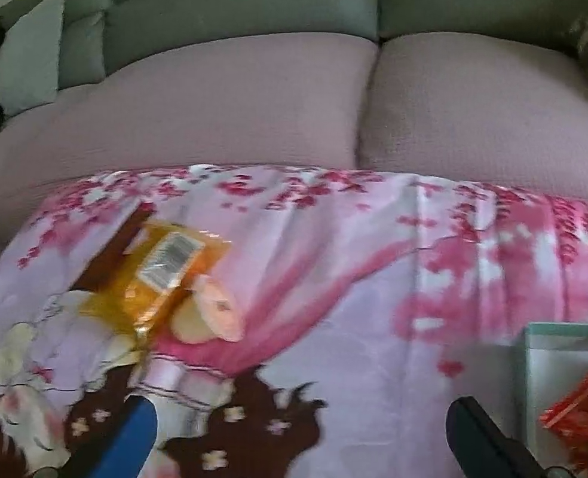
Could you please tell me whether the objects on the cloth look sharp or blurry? The objects on the cloth look somewhat blurry.
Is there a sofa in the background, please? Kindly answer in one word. Yes
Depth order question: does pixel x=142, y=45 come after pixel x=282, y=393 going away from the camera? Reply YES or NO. YES
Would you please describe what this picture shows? A yellow-orange packet and a small pale, rounded object lie on a pink and white floral cloth in front of a cushioned sofa, with dark gripper tips at the bottom and part of a pale container holding something red at the right.
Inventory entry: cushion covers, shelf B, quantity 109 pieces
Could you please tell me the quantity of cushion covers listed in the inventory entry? The entry lists 109 pieces.
